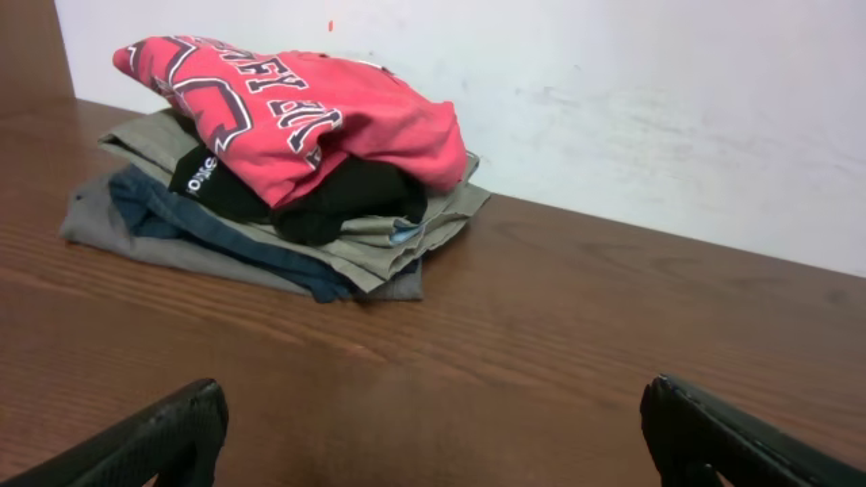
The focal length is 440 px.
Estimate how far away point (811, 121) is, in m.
0.532
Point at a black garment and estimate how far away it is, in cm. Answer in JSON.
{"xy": [368, 188], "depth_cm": 35.1}
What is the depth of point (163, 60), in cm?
32.6
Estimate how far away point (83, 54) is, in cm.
57.9
